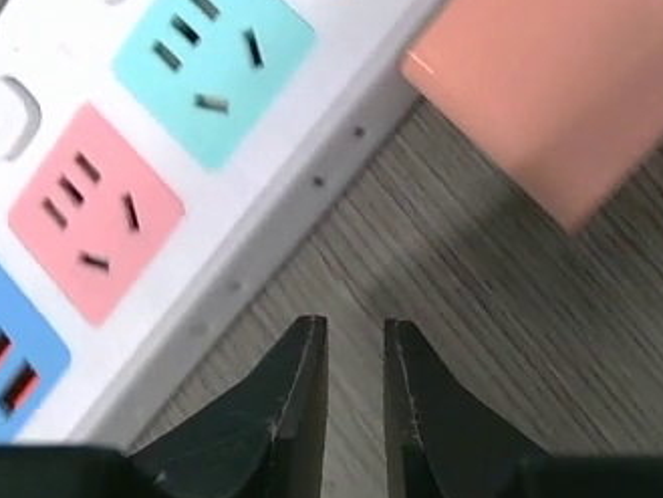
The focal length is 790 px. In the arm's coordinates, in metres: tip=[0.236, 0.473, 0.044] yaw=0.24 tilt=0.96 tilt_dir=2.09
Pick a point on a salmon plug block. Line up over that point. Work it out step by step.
Salmon plug block: at (575, 47)
Spot straight below the gripper: (392, 333)
Gap right in the image ≈ 0.042 m
Gap up in the image ≈ 0.050 m
Image right, in the arm's axes = (cos(yaw), sin(yaw)) = (cos(0.24), sin(0.24)) = (0.971, 0.238)
Image up, in the arm's axes = (-sin(yaw), cos(yaw)) = (-0.238, 0.971)
Move = gap right × image right + gap up × image up = 0.042 × (0.971, 0.238) + 0.050 × (-0.238, 0.971) = (0.029, 0.059) m
Goal = tip + move = (0.236, 0.473) + (0.029, 0.059) = (0.265, 0.532) m
Distance to move = √(0.029² + 0.059²) = 0.066 m
Already lined up (within 0.02 m)? 0.066 ≥ 0.02, so no
